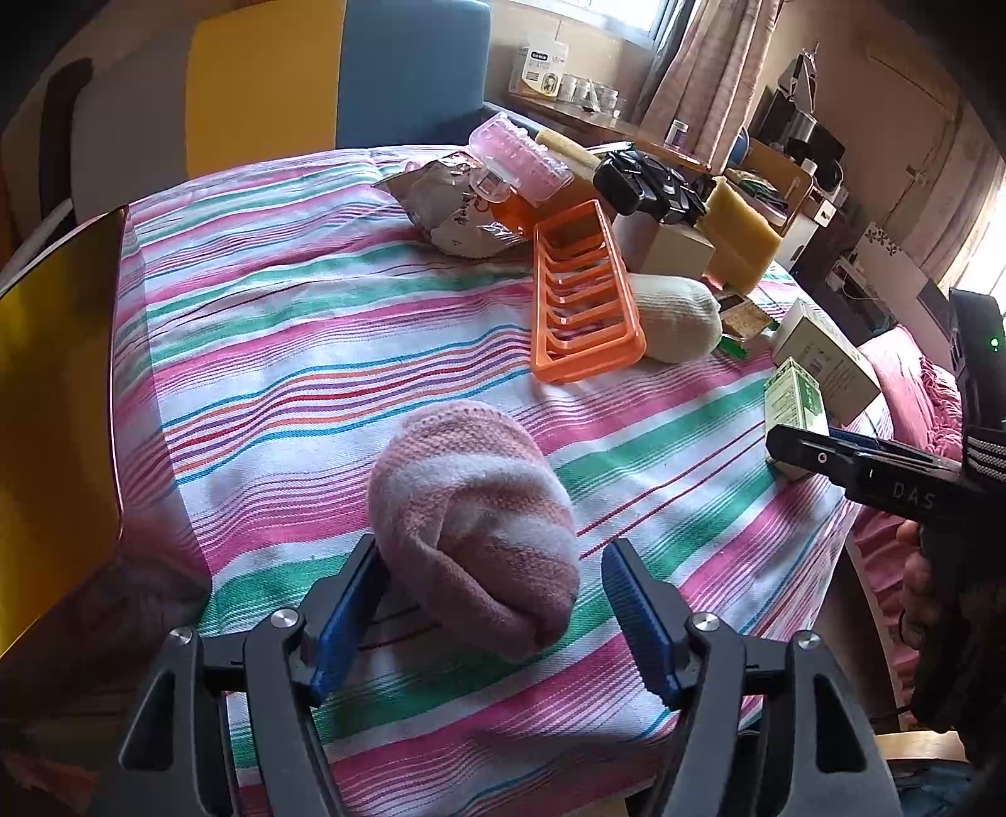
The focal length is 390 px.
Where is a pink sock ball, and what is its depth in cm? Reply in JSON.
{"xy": [475, 535], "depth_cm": 8.8}
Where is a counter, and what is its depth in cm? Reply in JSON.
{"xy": [283, 327], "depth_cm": 16.1}
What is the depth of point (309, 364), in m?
0.151
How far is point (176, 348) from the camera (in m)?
0.141
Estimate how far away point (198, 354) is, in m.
0.142
